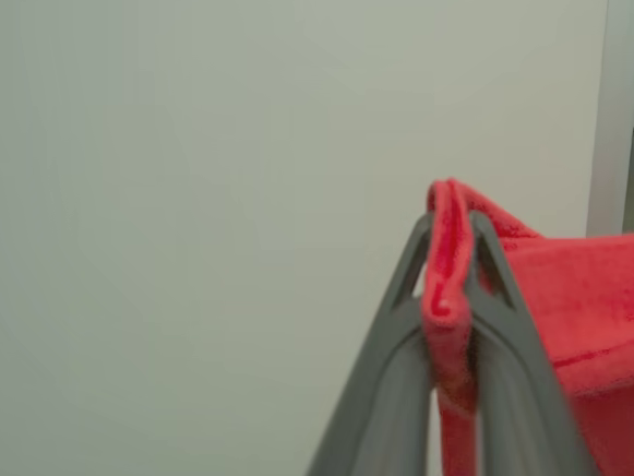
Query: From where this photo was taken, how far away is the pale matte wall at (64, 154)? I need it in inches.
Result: 17.4
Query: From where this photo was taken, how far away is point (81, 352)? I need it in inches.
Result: 18.3
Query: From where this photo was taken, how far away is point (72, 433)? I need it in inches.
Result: 19.0
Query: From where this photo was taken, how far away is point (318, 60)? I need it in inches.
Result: 15.6
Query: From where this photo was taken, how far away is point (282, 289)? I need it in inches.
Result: 17.0
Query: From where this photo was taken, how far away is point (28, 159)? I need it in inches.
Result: 17.6
